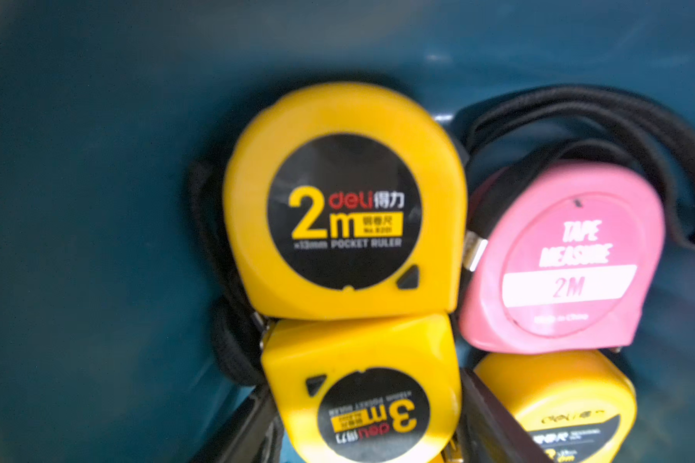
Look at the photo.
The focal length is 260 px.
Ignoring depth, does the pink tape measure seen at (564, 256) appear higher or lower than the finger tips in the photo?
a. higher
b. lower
a. higher
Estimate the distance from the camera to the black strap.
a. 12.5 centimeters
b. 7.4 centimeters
b. 7.4 centimeters
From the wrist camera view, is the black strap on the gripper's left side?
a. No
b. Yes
a. No
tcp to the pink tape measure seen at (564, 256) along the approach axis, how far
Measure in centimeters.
0.6 centimeters
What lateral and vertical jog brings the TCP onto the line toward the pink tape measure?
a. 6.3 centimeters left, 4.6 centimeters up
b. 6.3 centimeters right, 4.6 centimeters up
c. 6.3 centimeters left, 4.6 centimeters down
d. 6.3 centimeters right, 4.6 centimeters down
b. 6.3 centimeters right, 4.6 centimeters up
